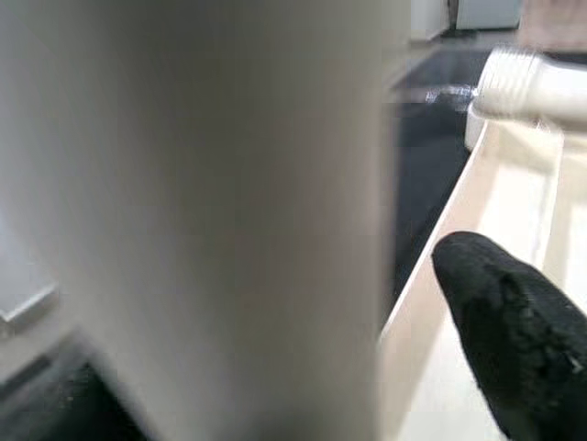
- Find out if the point at column 524, row 299 is farther than 3.4 centimetres from the camera
- Yes.
- Depth to the upright leg seen at column 230, row 203, please.
- 4.6 centimetres.
- Tell me the distance from the viewpoint to the point at column 523, row 379.
- 6.1 centimetres.
- If you measured straight from the upright leg seen at column 230, row 203 to the point at column 534, row 196 with a ruler, what would you get?
- 28.6 centimetres.
- What distance is the point at column 147, row 47 from the camera at?
- 4.0 centimetres.
- depth check: the point at column 68, row 203 vs the point at column 534, row 196, which is farther
- The point at column 534, row 196.
- how much further back is the point at column 516, row 107 compared to the point at column 326, row 84
- 29.0 centimetres.
